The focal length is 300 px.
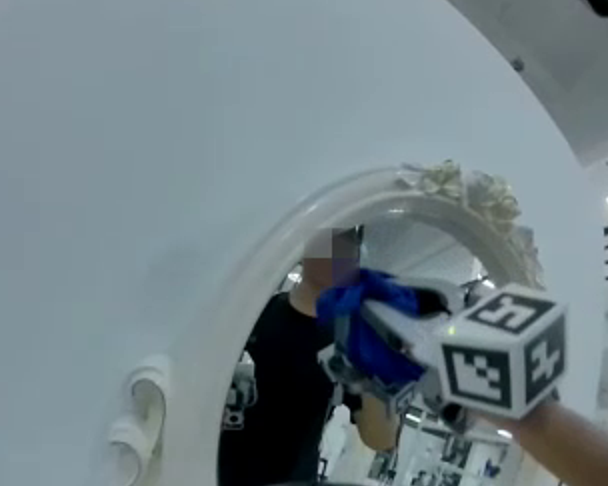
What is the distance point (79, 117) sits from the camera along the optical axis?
0.32m

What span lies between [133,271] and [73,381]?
0.12m

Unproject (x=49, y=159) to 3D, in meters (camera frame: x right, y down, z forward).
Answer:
(-0.279, -0.112, 0.290)

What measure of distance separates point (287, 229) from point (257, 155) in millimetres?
103

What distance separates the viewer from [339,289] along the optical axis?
0.33 m

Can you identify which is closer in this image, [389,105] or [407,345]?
[407,345]

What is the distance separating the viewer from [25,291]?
235mm

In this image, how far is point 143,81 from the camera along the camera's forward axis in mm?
367

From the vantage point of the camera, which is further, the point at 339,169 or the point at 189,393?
the point at 339,169

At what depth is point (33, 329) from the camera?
0.23m

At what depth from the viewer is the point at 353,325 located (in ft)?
1.07

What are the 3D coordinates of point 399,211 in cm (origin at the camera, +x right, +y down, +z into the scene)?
(12.2, -4.4, 39.3)

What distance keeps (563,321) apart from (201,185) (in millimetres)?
347

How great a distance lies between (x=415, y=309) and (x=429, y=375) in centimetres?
7.0

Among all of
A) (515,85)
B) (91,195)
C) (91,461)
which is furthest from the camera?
(515,85)

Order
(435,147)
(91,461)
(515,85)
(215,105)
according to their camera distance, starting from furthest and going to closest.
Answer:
(515,85), (435,147), (215,105), (91,461)

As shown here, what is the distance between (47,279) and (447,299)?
1.297 feet

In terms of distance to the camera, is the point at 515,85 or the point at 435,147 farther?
the point at 515,85

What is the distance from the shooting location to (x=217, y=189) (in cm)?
32.8

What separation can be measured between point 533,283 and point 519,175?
258 millimetres

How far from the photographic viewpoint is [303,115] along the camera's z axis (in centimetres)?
40.4

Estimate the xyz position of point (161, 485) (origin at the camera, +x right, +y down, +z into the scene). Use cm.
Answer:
(-13.3, 20.7, 19.5)

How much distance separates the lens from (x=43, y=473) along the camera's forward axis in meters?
0.18
